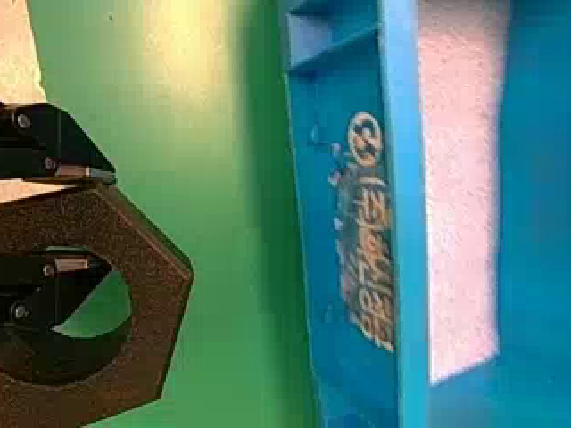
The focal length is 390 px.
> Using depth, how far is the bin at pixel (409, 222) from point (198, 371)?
17.2 cm
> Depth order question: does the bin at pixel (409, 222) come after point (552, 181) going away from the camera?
no
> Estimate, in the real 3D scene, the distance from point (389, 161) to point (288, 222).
10.7 cm
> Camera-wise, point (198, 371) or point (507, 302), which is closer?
point (198, 371)
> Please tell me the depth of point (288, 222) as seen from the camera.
27.5 cm
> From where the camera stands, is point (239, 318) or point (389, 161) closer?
point (389, 161)
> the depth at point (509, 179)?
35.6 cm
